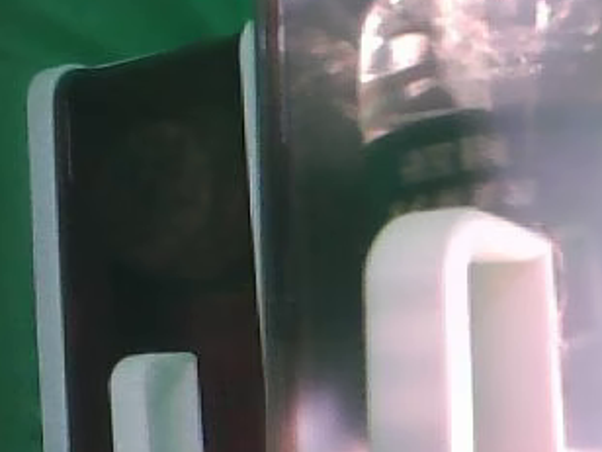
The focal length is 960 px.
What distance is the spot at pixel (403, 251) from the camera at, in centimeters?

10.6

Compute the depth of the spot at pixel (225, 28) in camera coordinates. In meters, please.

0.562

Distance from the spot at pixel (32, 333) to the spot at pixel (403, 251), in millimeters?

285

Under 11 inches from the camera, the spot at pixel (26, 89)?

No.

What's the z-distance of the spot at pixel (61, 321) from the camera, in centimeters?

37.3

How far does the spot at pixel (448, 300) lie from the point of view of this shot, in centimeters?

10.3

